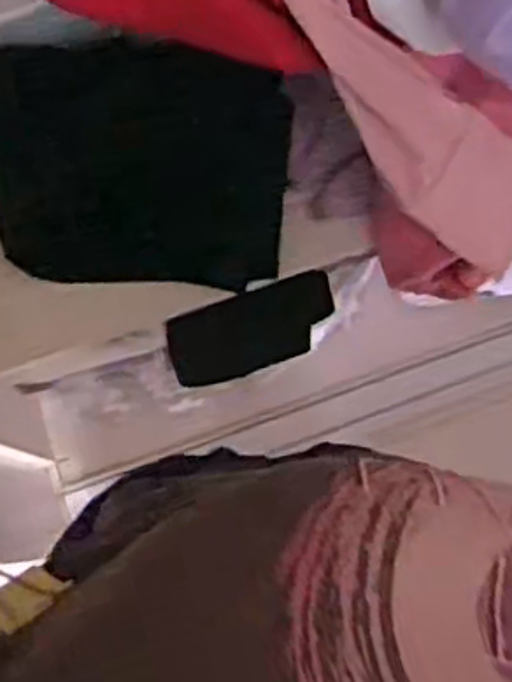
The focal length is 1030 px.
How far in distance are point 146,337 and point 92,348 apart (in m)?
0.049

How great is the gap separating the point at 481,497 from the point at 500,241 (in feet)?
1.486

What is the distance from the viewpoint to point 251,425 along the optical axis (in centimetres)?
131.4

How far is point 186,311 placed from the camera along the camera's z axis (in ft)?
2.923

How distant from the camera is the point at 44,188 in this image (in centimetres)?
73.1

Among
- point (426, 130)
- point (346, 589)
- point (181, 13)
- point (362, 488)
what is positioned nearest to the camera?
point (346, 589)

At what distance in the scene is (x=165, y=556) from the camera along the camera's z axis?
0.352 metres

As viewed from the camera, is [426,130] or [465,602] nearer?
[465,602]

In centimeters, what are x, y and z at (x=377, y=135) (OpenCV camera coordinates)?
(8.1, -13.6, 68.1)

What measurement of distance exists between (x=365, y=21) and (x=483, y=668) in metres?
0.470

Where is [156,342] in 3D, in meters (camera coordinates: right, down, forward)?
(-0.087, 0.001, 0.898)

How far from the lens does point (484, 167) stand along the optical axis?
2.303 feet

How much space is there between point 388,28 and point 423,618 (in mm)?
456

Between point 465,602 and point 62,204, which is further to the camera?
point 62,204

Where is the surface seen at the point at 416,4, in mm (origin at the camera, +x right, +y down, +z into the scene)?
(97, -204, 618)

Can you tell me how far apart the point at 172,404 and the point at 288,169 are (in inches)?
19.13

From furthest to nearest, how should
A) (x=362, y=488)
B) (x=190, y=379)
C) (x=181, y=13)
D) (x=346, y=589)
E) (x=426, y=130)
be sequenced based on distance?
(x=190, y=379), (x=426, y=130), (x=181, y=13), (x=362, y=488), (x=346, y=589)

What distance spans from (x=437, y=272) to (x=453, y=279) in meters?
0.023

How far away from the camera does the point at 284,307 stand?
959 millimetres

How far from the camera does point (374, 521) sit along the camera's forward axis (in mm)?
278

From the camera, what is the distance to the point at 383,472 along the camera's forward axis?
30.0cm

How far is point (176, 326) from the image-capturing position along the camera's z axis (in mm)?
923

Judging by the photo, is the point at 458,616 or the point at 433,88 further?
the point at 433,88
